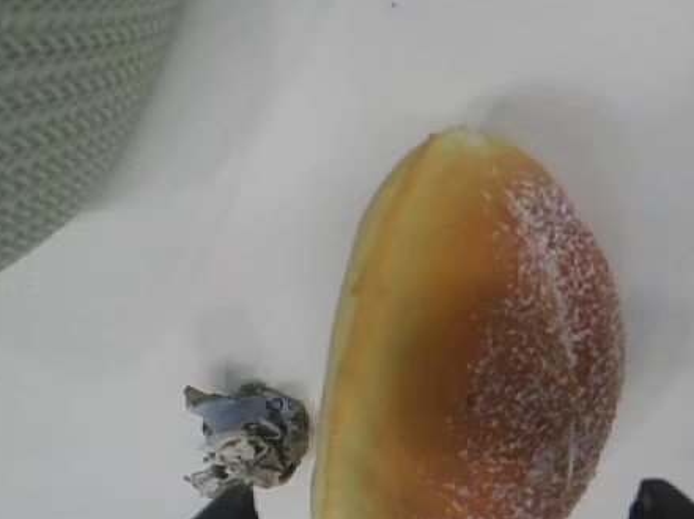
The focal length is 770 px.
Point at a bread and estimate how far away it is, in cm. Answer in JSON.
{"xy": [471, 365], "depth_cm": 14.0}
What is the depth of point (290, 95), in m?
0.192
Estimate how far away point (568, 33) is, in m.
0.169
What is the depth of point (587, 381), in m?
0.152
